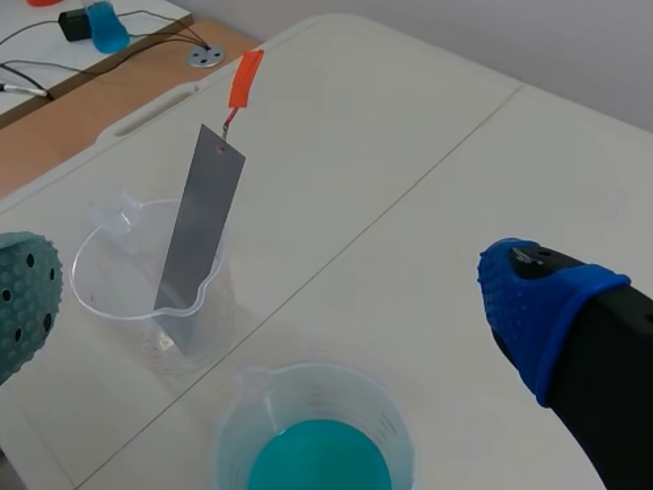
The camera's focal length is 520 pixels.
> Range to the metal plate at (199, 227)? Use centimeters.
Close to 32.0 centimetres.
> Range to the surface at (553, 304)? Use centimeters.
Close to 9.0 centimetres.
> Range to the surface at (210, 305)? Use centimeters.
Close to 29.6 centimetres.
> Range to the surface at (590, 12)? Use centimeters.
Close to 57.7 centimetres.
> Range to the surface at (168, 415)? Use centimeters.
Close to 33.2 centimetres.
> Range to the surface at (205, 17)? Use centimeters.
Close to 108.2 centimetres.
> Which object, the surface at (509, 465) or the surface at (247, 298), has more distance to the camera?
That's the surface at (247, 298).
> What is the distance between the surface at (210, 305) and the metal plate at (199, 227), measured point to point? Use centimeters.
Around 5.3 centimetres.
